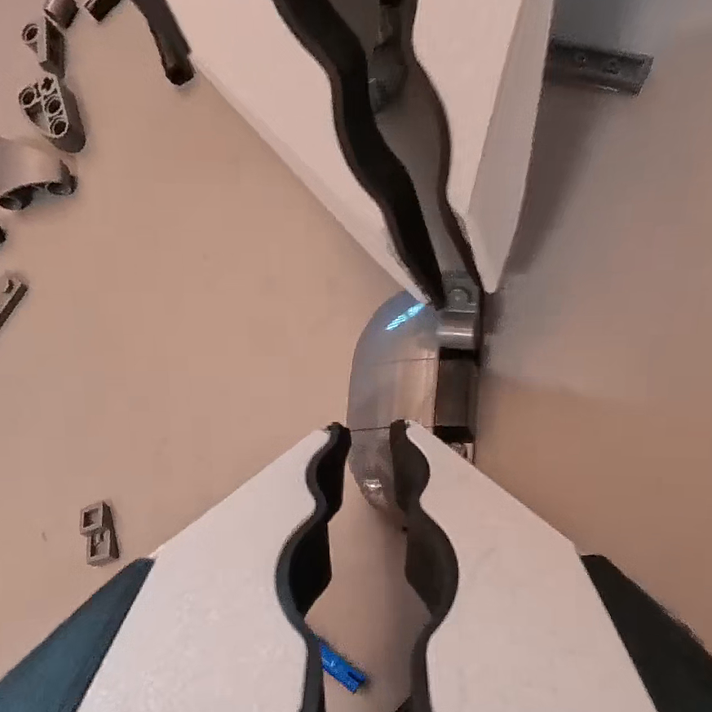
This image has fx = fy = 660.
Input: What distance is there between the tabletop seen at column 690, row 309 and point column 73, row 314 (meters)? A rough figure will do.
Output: 0.17 meters
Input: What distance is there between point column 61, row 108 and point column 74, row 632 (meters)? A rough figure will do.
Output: 0.19 meters
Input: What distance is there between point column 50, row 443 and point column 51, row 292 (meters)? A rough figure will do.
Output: 0.05 meters
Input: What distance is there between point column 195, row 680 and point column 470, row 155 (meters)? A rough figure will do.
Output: 0.10 meters
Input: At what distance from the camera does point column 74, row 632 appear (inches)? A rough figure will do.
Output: 3 inches
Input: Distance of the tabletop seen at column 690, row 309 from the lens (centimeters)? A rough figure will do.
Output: 16 centimeters
